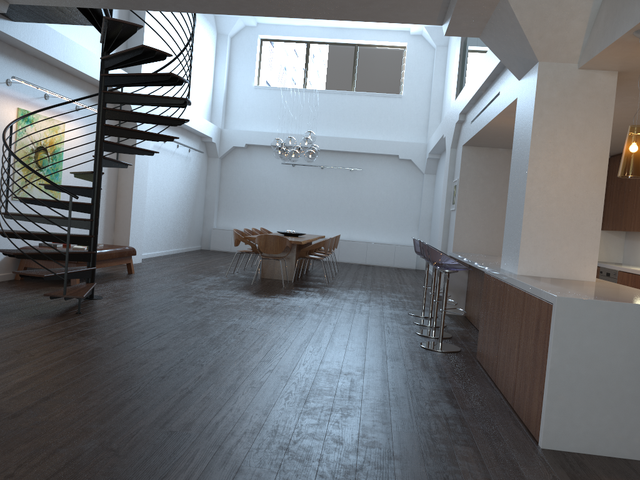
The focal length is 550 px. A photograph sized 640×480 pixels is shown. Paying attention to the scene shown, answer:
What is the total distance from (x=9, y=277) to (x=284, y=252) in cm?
431

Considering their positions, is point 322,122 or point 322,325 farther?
point 322,122

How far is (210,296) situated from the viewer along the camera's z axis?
24.2 feet

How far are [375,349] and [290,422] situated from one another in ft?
6.84

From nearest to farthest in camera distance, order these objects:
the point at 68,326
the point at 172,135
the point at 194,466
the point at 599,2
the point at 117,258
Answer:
1. the point at 194,466
2. the point at 599,2
3. the point at 68,326
4. the point at 117,258
5. the point at 172,135

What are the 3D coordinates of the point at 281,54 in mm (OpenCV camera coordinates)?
(-1083, -5237, 15610)

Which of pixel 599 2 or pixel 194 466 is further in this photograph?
pixel 599 2

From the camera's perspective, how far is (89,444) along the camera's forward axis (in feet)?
8.75

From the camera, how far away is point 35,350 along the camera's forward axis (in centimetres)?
418

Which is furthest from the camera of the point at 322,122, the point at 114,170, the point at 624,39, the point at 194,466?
the point at 322,122

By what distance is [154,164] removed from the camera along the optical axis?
11674 mm

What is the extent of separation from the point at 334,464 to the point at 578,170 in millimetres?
3036

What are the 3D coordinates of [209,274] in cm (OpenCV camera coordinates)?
(-197, 61, 985)

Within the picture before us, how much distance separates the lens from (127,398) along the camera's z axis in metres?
3.33

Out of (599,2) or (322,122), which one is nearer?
(599,2)

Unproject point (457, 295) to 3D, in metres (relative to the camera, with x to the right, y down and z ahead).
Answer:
(1.88, 0.76, 7.60)

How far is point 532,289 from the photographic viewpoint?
3.54m

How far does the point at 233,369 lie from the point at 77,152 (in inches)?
238

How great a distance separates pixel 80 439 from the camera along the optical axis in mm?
2721

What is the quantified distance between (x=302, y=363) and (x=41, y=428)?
208 cm

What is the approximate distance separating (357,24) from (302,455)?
45.3ft

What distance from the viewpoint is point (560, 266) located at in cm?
438

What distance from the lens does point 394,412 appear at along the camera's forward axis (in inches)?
137
